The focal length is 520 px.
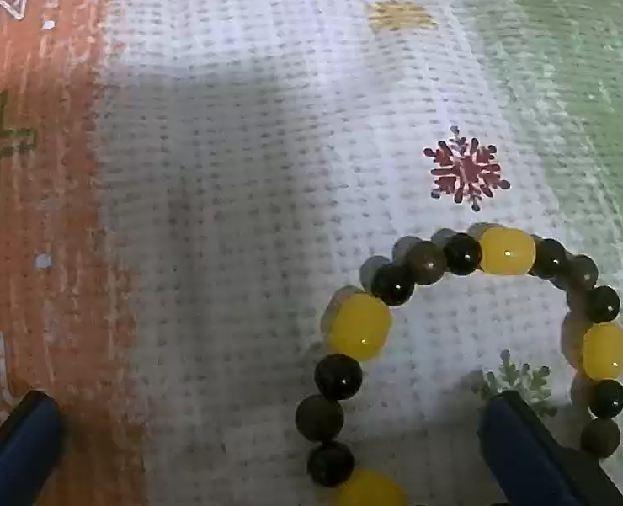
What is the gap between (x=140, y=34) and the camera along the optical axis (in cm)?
13.6

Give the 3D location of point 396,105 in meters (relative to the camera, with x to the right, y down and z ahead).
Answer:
(0.023, -0.040, 0.134)

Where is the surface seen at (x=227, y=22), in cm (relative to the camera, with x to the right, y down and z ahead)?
(-2.4, -6.8, 14.0)

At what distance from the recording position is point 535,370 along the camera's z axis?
0.366 ft

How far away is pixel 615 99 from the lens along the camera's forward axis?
14.7 cm

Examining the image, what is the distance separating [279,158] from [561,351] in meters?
0.084

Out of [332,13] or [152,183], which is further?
[332,13]

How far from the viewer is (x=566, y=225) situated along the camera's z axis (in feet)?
0.416

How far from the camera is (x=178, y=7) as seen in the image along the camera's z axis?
14.1 centimetres

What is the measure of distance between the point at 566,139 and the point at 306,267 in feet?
0.289

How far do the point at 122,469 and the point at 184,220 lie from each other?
5.8 cm

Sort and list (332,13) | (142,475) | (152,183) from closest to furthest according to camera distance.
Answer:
(142,475)
(152,183)
(332,13)

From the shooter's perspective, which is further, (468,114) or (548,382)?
(468,114)

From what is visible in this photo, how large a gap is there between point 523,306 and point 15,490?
0.116 meters

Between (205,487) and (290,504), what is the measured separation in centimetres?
1.8

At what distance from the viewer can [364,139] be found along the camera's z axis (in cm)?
12.9

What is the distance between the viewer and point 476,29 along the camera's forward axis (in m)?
0.150

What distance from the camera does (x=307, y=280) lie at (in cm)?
11.4

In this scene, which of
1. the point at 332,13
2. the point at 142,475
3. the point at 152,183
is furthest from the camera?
the point at 332,13

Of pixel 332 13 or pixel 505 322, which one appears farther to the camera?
pixel 332 13

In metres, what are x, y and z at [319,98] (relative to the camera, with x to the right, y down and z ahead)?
(0.002, -0.041, 0.133)

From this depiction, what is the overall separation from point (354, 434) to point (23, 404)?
0.226 feet

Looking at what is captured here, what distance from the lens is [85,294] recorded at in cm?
10.8
